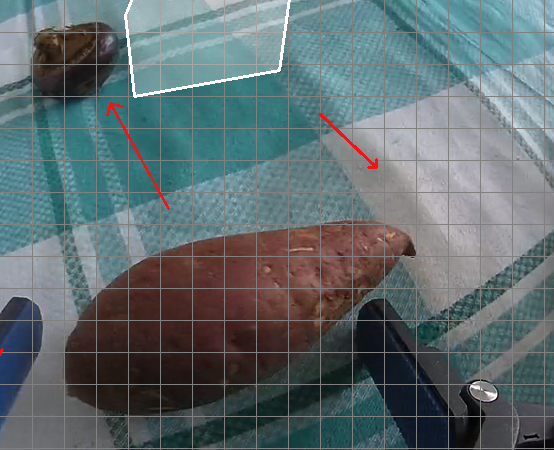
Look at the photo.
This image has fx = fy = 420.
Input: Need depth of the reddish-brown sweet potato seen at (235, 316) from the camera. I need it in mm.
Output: 89mm
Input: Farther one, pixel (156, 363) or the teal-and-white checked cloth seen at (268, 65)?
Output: the teal-and-white checked cloth seen at (268, 65)
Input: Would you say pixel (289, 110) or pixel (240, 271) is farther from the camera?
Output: pixel (289, 110)
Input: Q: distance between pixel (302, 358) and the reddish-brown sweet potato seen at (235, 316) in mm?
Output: 37mm
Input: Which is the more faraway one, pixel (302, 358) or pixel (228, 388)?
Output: pixel (302, 358)
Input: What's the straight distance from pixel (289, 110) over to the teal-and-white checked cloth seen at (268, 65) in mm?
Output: 28mm
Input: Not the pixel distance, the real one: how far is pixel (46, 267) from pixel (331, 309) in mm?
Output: 93mm
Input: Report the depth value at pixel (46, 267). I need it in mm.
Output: 124mm
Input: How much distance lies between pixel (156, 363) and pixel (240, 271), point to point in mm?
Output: 28mm
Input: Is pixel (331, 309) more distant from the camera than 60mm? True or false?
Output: true
